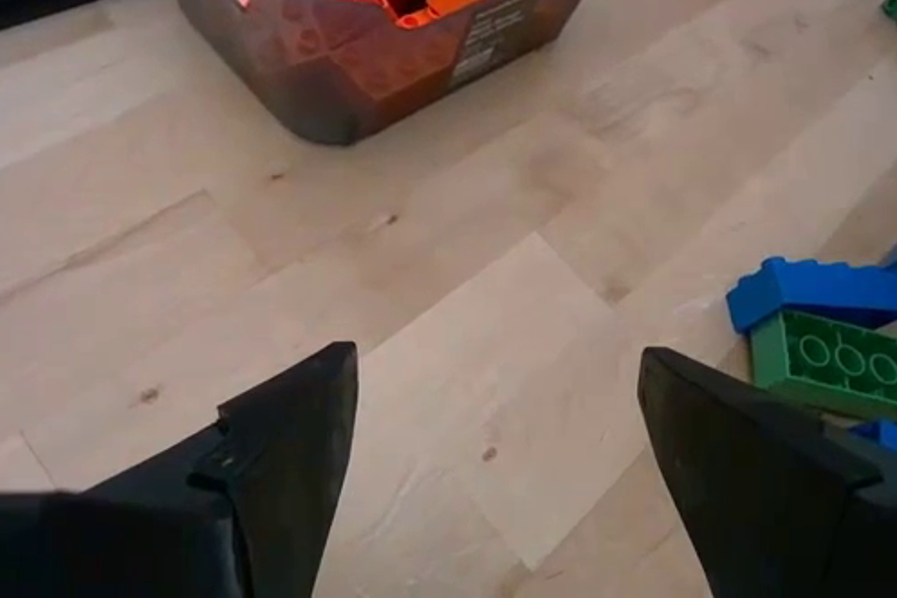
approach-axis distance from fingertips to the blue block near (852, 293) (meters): 0.132
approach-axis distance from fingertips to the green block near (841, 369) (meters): 0.116
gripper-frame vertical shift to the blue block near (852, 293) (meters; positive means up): -0.033
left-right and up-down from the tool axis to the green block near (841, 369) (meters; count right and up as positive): (+0.152, -0.060)
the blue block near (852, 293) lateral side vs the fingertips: right
